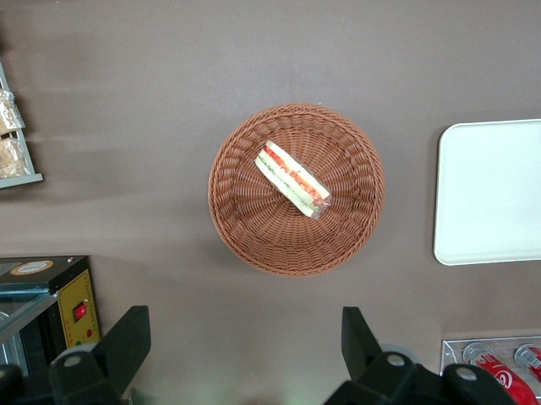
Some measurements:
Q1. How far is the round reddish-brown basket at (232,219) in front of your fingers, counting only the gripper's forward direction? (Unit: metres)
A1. 0.425 m from the fingertips.

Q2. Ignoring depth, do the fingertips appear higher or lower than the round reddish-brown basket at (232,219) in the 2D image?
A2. The fingertips are lower in the 2D image.

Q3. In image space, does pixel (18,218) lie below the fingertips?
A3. No.

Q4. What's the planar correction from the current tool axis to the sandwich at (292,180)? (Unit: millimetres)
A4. To center the sandwich at (292,180) on the tool axis, the gripper moves 44 mm right and 36 mm up.

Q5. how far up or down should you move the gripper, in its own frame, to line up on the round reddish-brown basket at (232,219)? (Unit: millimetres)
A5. For the arm to point straight at the round reddish-brown basket at (232,219), its up/down shift in the end effector's frame is 41 mm down.

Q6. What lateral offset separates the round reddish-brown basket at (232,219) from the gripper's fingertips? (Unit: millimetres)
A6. 57 mm left to line up with the round reddish-brown basket at (232,219).

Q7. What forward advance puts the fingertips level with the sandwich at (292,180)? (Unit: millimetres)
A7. Around 345 mm forward.

